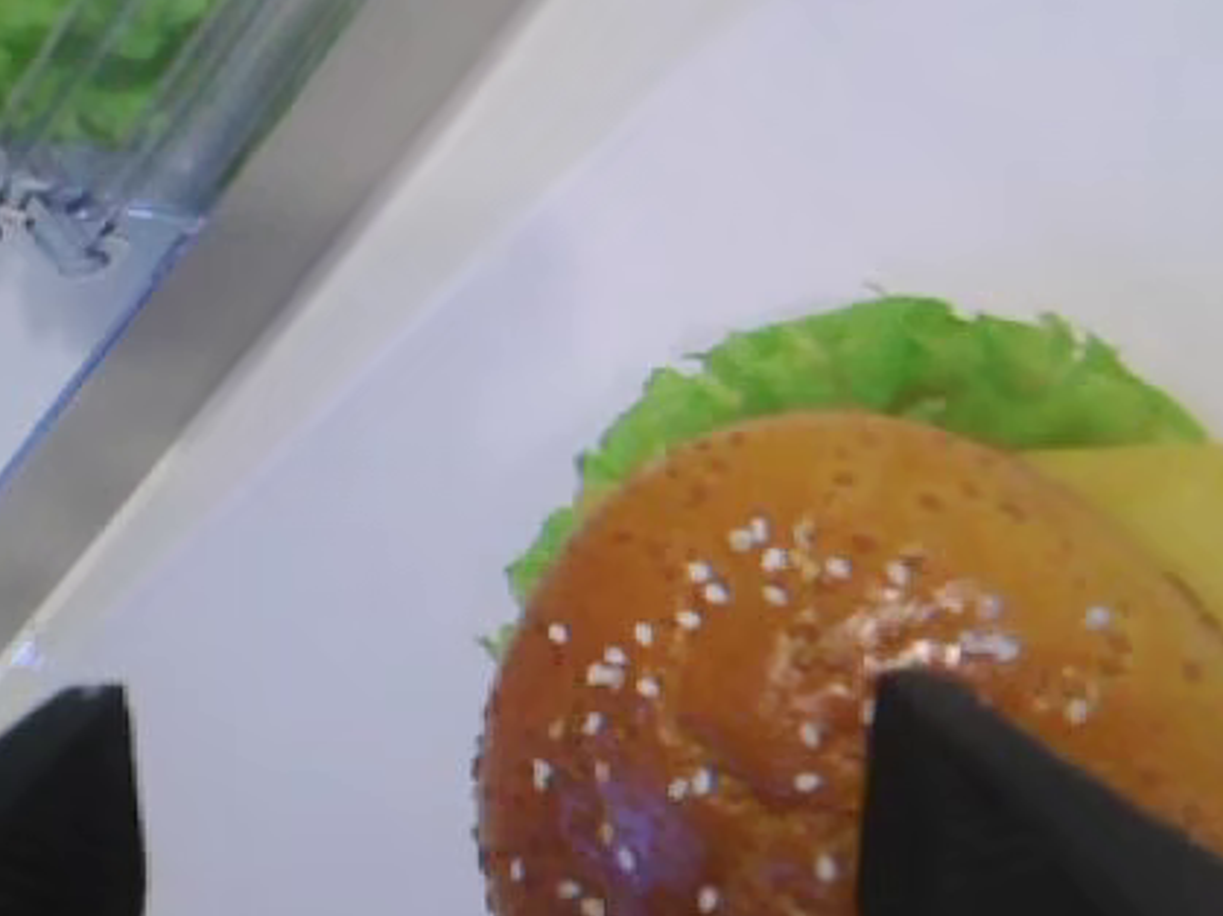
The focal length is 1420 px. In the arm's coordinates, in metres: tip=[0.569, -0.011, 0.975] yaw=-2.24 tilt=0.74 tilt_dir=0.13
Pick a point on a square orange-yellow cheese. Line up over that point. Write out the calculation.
Square orange-yellow cheese: pixel (1183, 500)
Spot straight below the gripper: (680, 801)
Offset right in the image ≈ 0.046 m
Offset up in the image ≈ 0.032 m
Image right, in the arm's axes = (cos(yaw), sin(yaw)) = (cos(-2.24), sin(-2.24)) = (-0.620, -0.784)
Image up, in the arm's axes = (-sin(yaw), cos(yaw)) = (0.784, -0.620)
Move = offset right * image right + offset up * image up = 0.046 * (-0.620, -0.784) + 0.032 * (0.784, -0.620) = (-0.003, -0.056) m
Target = tip + move = (0.569, -0.011) + (-0.003, -0.056) = (0.566, -0.067) m
Length of the move = sqrt((-0.003)^2 + (-0.056)^2) = 0.056 m
Lined up before moving (within 0.02 m)? 0.056 >= 0.02, so no
